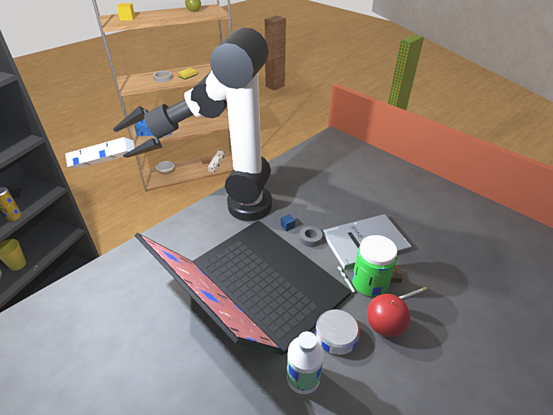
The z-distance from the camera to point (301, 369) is 64.7 centimetres.
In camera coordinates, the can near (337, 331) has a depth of 76.1 centimetres.
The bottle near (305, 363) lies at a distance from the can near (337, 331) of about 13.9 centimetres.
